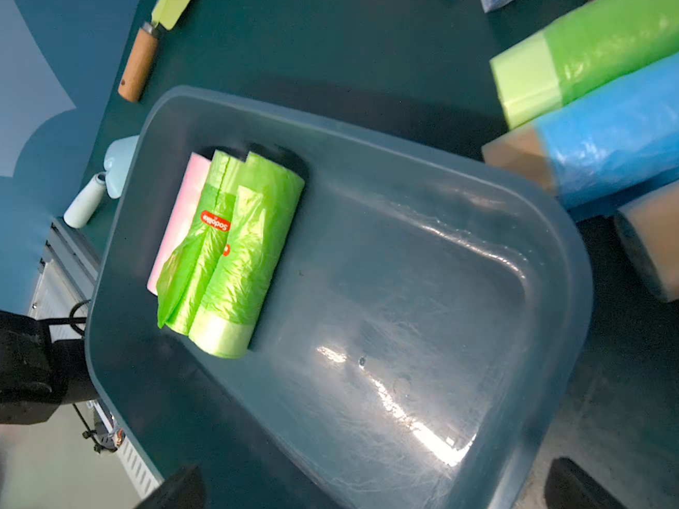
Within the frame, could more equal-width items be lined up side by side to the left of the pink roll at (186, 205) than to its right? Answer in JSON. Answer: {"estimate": "no"}
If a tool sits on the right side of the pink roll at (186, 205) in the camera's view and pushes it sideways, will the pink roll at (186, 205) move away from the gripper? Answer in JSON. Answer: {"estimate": "yes"}
